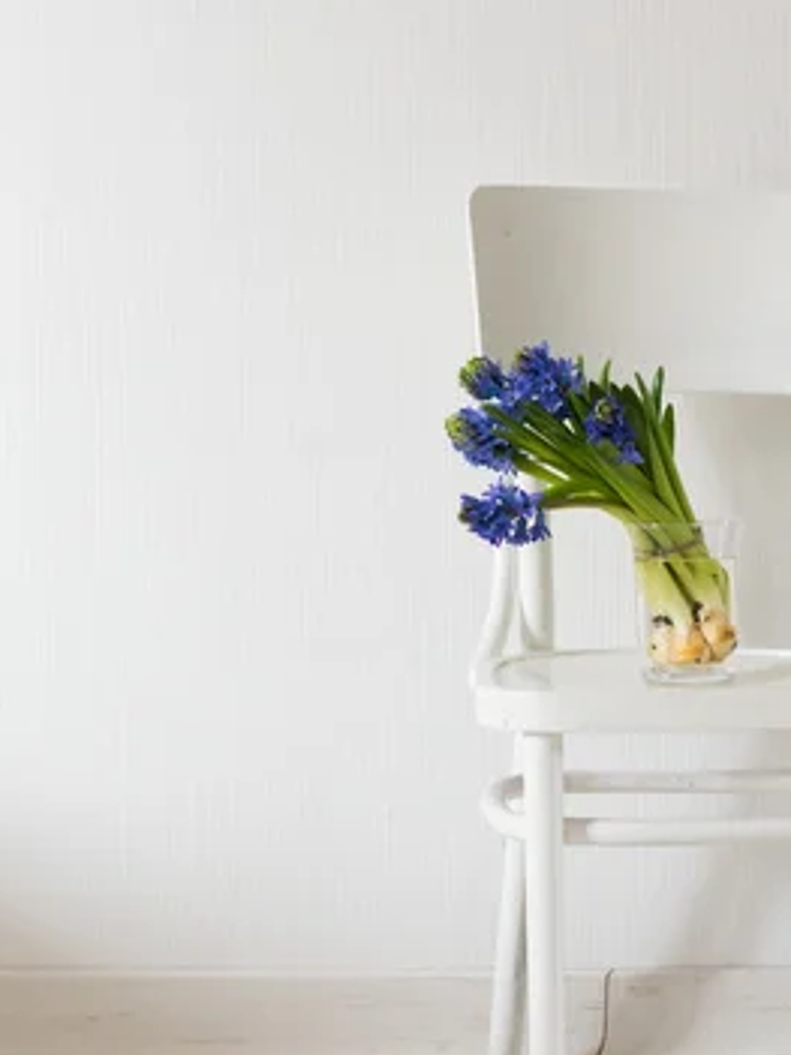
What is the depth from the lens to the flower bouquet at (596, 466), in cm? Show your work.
Opposite edges: (545, 342), (658, 679)
Physical size across the line of sight: about 25.7 cm
Apparent size = sqrt((658 - 545)^2 + (679 - 342)^2) = 355 px
Focal length: about 2030 px
Depth = focal length * physical size / apparent size = 2030 * 25.7 / 355 = 147.0 cm
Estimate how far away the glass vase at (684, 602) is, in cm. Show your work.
Opposite edges: (682, 525), (689, 684)
Physical size across the line of sight: about 11.6 cm
Apparent size = sqrt((689 - 682)^2 + (684 - 525)^2) = 159 px
Depth = focal length * physical size / apparent size = 2030 * 11.6 / 159 = 148.1 cm
